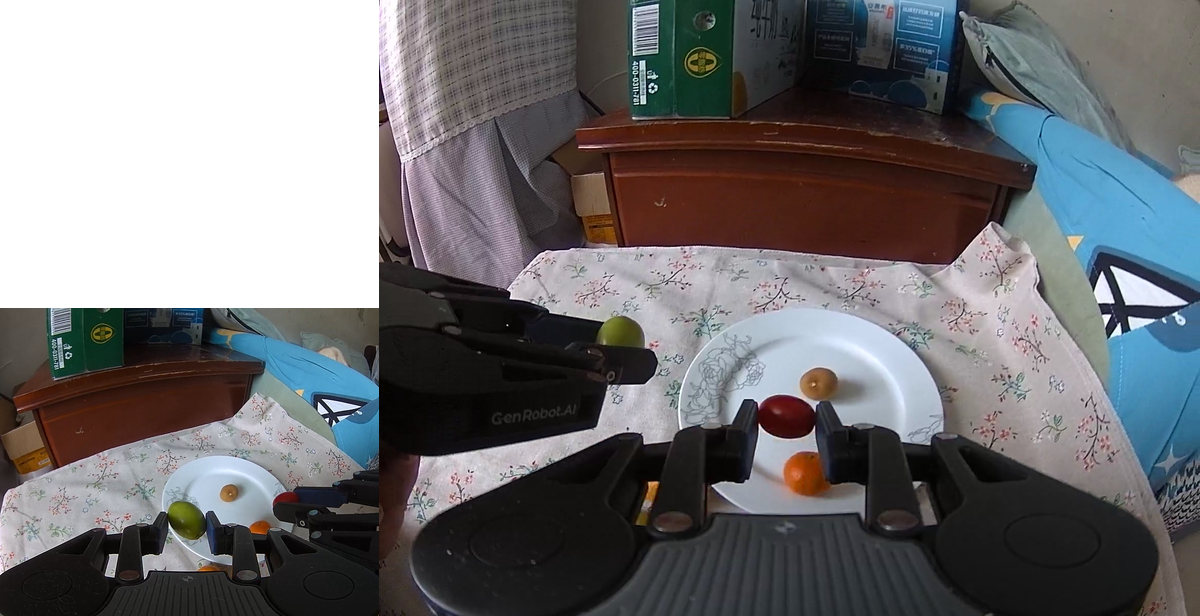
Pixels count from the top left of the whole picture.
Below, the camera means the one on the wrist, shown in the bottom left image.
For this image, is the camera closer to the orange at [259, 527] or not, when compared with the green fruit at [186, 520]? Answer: no
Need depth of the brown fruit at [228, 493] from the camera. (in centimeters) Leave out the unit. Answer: 29.2
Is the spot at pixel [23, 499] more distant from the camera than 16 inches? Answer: no
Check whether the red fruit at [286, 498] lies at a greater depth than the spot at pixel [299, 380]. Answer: no
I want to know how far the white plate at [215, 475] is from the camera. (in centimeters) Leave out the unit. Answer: 34.6
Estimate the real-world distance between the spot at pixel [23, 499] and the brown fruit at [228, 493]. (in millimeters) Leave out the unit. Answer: 354
